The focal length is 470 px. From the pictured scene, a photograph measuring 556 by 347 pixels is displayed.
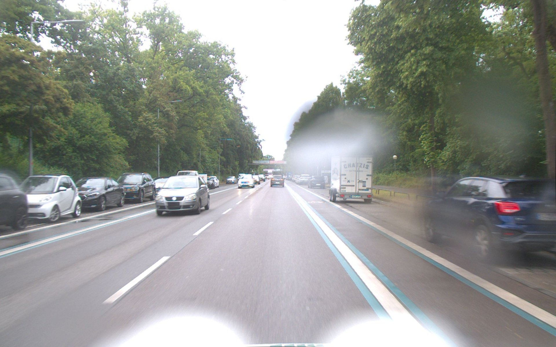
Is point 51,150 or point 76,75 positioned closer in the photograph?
point 51,150

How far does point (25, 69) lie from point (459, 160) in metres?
25.3

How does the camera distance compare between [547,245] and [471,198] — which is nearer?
[547,245]

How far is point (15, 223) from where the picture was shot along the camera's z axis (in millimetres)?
13042

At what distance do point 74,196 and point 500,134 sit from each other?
2239 cm

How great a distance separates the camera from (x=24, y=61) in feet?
57.6

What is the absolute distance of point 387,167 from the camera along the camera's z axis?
64322 mm

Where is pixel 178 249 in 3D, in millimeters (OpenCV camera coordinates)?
(-2076, 1495, 9297)

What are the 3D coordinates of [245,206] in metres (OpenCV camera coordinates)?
(-1.73, 1.58, 21.58)

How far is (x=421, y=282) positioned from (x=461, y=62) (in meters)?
16.4

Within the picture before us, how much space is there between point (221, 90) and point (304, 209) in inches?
1342

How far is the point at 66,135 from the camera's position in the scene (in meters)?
27.7

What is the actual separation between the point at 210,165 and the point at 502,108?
52597 millimetres

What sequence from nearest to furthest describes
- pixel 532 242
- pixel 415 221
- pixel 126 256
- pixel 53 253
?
1. pixel 532 242
2. pixel 126 256
3. pixel 53 253
4. pixel 415 221

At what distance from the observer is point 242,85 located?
53.2 meters

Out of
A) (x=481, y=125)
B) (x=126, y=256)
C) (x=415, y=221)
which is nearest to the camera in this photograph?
(x=126, y=256)

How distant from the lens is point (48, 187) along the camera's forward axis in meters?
17.2

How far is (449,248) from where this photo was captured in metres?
9.88

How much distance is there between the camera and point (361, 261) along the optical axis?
817cm

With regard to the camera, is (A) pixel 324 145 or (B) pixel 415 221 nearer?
(B) pixel 415 221

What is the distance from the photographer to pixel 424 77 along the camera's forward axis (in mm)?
19481

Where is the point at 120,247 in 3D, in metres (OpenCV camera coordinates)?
(-3.31, 1.50, 9.56)

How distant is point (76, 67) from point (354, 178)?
64.2 ft
